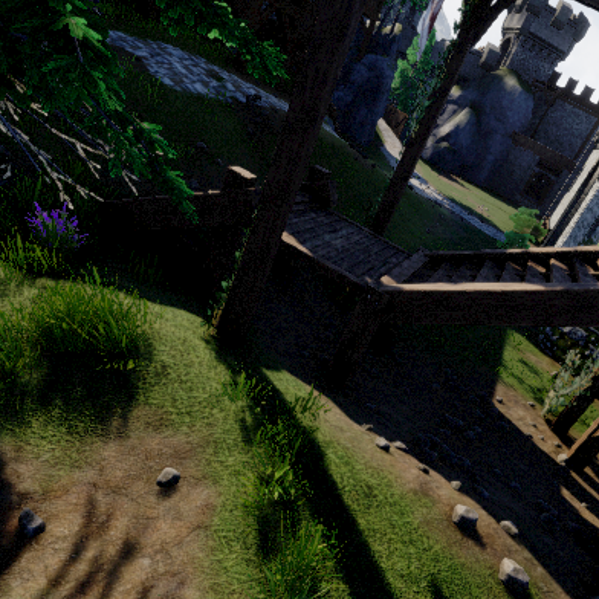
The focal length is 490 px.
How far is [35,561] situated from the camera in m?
4.14

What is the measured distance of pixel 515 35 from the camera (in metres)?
52.2

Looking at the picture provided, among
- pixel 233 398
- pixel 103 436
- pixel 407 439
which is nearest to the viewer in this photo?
pixel 103 436

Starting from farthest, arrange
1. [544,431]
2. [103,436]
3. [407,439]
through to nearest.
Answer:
[544,431]
[407,439]
[103,436]

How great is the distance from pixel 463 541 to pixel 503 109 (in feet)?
176

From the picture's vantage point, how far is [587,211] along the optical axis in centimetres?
2290

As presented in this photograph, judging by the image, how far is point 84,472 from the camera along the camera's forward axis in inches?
194

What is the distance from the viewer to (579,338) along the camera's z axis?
1448cm

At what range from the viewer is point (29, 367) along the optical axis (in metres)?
5.75

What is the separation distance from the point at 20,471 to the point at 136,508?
1200 mm

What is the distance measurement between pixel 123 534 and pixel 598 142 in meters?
44.4

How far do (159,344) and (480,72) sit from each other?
55.4 metres

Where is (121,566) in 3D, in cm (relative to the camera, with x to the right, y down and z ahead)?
(-151, 230, 412)

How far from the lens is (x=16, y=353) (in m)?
5.77

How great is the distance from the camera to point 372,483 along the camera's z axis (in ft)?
16.9

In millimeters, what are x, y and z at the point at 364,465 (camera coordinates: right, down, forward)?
(758, 1921, 5392)

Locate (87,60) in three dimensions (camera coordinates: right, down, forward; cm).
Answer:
(-101, -114, 270)

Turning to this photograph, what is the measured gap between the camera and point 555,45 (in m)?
50.6

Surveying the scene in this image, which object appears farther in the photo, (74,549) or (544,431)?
(544,431)

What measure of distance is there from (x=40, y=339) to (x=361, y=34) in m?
40.9

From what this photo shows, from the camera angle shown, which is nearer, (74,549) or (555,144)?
(74,549)

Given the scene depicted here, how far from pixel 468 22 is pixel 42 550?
10.6m
